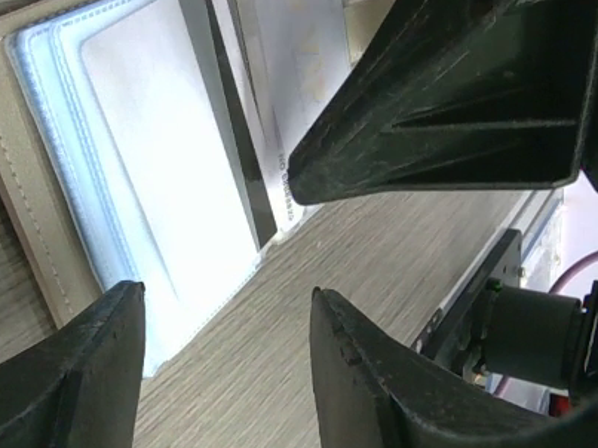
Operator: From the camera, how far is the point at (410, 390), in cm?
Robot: 8.5 cm
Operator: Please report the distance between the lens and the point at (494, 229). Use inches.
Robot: 19.9 in
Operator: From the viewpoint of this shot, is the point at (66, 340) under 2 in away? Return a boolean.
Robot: false
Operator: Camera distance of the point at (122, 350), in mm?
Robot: 115 mm
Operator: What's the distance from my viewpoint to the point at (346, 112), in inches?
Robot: 7.0 in
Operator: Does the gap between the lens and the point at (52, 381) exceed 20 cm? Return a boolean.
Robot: false
